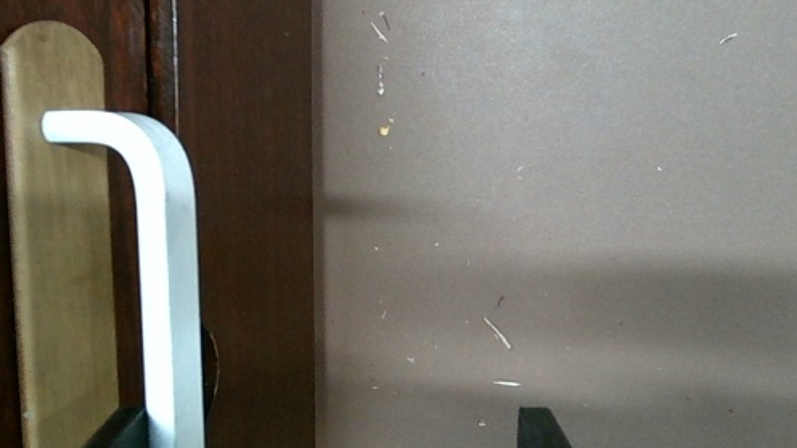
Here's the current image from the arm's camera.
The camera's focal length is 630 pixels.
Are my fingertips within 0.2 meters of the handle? Yes
